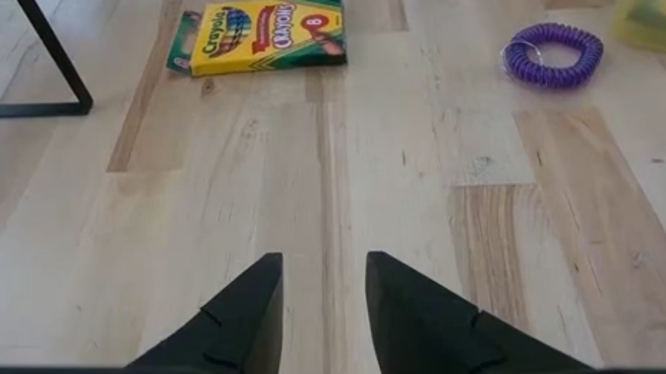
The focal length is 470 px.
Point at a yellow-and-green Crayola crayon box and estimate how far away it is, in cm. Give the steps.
Location: (264, 33)
Edge pixels: (173, 42), (343, 28)
Span in the image = sqrt((343 - 173)^2 + (42 - 28)^2) = 171 px
Real span ≈ 11.4 cm
Distance from the camera = focal length * real span / span in the image = 470 * 11.4 / 171 = 31.3 cm
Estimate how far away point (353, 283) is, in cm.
19.5
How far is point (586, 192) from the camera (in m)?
0.209
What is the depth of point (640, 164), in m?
0.215
